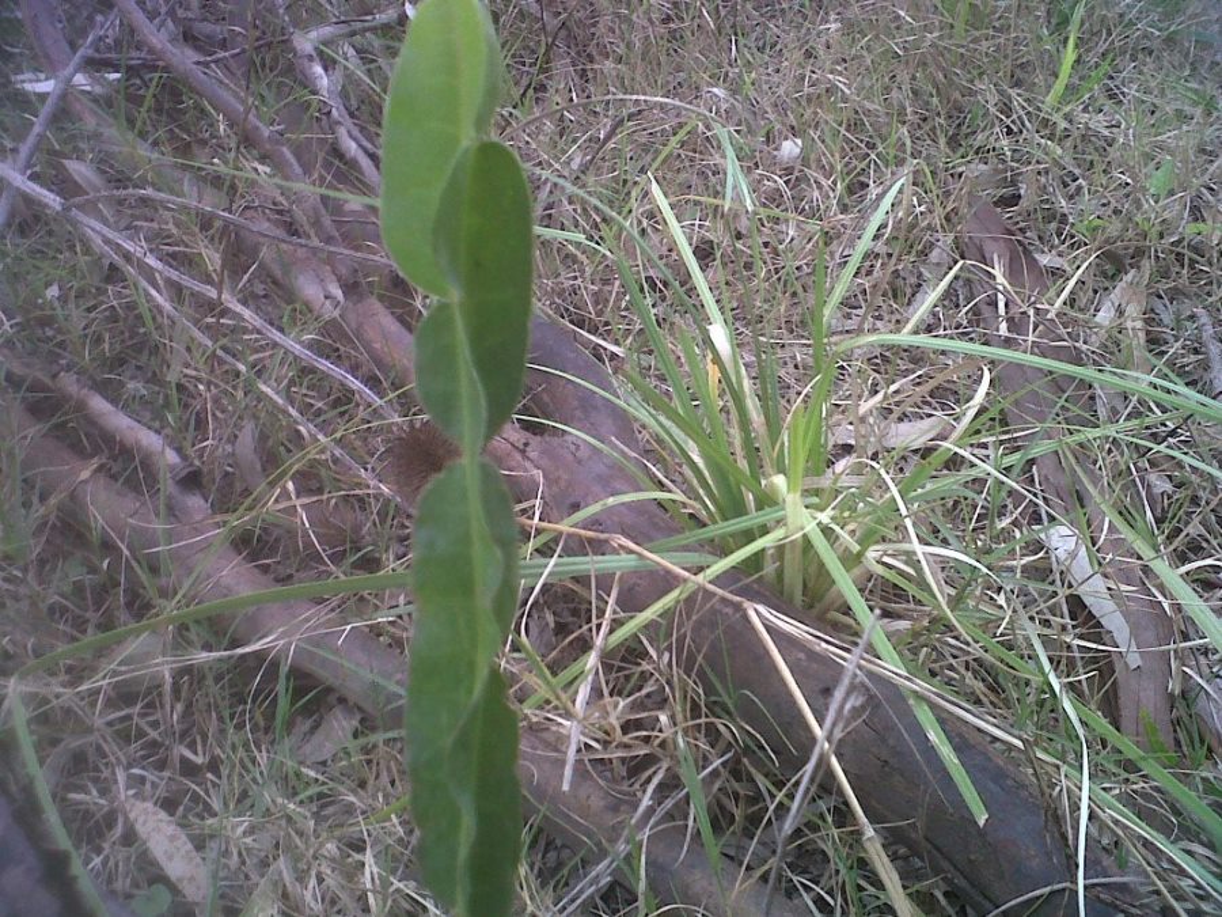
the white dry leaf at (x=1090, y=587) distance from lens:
955 mm.
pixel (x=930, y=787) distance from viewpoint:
774 mm.
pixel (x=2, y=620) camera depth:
921 mm.
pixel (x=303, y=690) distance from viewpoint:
934 mm.
